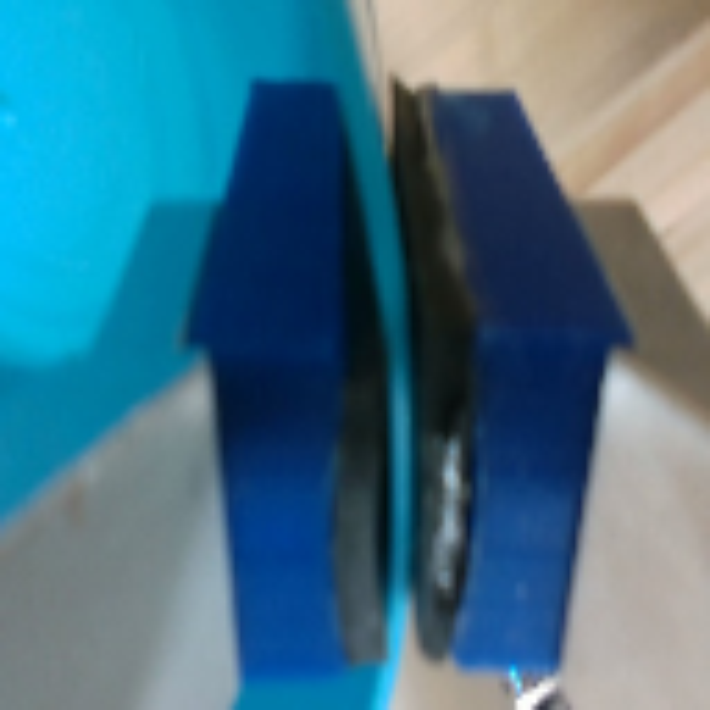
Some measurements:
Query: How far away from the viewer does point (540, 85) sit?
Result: Approximately 47.8 cm
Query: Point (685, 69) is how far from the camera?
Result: Approximately 51.6 cm
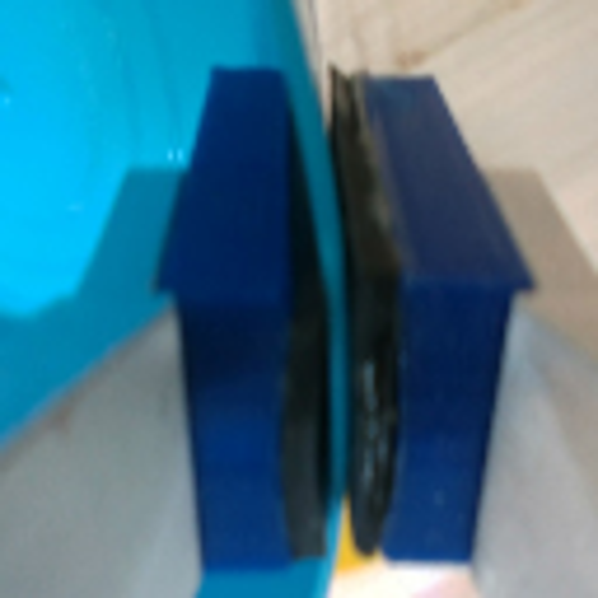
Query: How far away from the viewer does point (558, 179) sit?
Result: Approximately 25.2 cm
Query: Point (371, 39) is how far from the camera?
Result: Approximately 20.2 cm
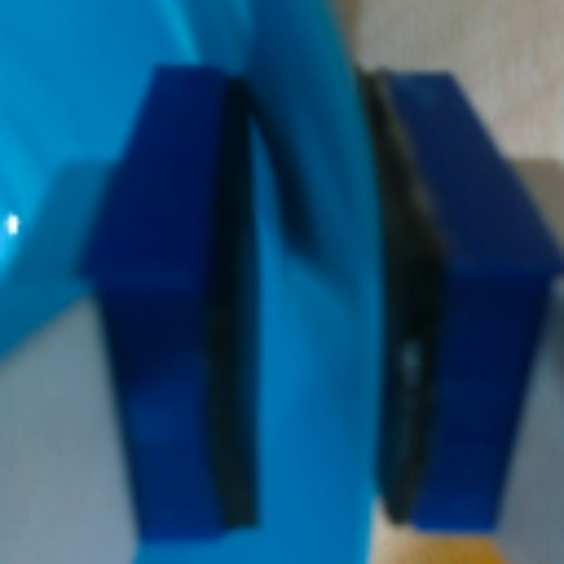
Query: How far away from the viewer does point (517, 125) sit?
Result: Approximately 9.8 cm
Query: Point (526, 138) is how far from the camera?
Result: Approximately 9.9 cm
